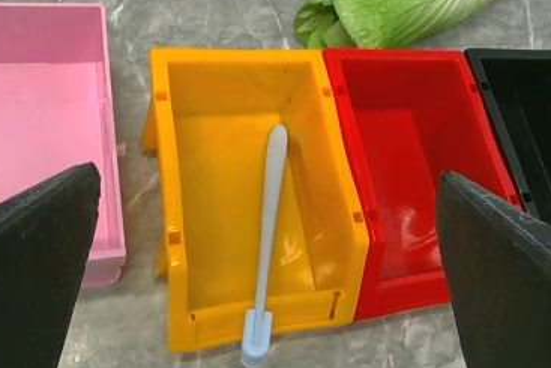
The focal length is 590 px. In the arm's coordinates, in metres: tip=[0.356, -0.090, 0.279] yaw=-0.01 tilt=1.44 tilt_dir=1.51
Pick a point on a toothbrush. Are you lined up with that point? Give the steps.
Toothbrush: pixel (255, 338)
Spot straight below the gripper: (148, 351)
Offset right in the image: about 0.053 m
Offset up in the image: about 0.001 m
Image right, in the arm's axes = (cos(yaw), sin(yaw)) = (cos(-0.01), sin(-0.01)) = (1.000, -0.010)
Image up, in the arm's axes = (-sin(yaw), cos(yaw)) = (0.010, 1.000)
Move = offset right * image right + offset up * image up = 0.053 * (1.000, -0.010) + 0.001 * (0.010, 1.000) = (0.053, 0.000) m
New position = tip + move = (0.356, -0.090) + (0.053, 0.000) = (0.409, -0.090) m
Length of the move = sqrt(0.053^2 + 0.000^2) = 0.053 m
Lined up (within 0.02 m)? 0.053 >= 0.02, so no
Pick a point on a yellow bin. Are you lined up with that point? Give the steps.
Yellow bin: pixel (219, 101)
Spot straight below the gripper: (148, 351)
Offset right in the image: about 0.026 m
Offset up in the image: about 0.169 m
Image right, in the arm's axes = (cos(yaw), sin(yaw)) = (cos(-0.01), sin(-0.01)) = (1.000, -0.010)
Image up, in the arm's axes = (-sin(yaw), cos(yaw)) = (0.010, 1.000)
Move = offset right * image right + offset up * image up = 0.026 * (1.000, -0.010) + 0.169 * (0.010, 1.000) = (0.028, 0.169) m
New position = tip + move = (0.356, -0.090) + (0.028, 0.169) = (0.384, 0.079) m
Length of the move = sqrt(0.028^2 + 0.169^2) = 0.171 m
Lined up (within 0.02 m)? 0.171 >= 0.02, so no
